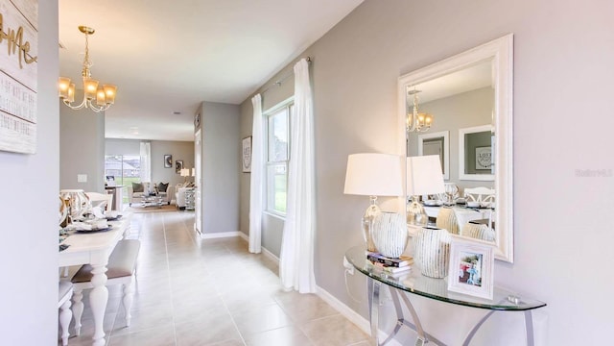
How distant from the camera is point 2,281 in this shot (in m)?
1.03

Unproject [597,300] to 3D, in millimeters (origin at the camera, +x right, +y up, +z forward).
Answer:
(1074, -470, 1167)

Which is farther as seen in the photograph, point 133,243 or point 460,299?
point 133,243

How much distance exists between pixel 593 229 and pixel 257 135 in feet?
13.7

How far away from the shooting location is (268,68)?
13.6ft

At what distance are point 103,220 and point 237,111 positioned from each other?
12.7 feet

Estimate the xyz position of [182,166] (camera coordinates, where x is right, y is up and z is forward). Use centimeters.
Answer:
(-534, 27, 1355)

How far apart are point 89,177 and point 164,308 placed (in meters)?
3.26

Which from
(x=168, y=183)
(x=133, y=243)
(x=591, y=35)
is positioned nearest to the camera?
(x=591, y=35)

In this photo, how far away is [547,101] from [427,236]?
766 mm

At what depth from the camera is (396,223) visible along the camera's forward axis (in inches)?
68.2

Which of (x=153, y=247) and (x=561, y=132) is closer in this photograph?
(x=561, y=132)

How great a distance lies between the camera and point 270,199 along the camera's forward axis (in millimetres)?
5039

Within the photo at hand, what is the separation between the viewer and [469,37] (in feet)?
5.34

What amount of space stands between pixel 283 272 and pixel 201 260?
1.67m

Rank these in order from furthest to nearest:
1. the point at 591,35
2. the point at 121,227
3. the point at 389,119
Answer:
1. the point at 121,227
2. the point at 389,119
3. the point at 591,35

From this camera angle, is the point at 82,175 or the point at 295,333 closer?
the point at 295,333

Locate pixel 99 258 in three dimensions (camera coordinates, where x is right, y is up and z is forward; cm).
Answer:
(-141, -58, 214)

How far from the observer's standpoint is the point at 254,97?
4906 millimetres

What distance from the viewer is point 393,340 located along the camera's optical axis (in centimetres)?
218

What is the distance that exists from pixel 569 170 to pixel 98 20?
3.48 m

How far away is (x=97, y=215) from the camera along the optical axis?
9.95 feet

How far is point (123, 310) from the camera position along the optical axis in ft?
9.41
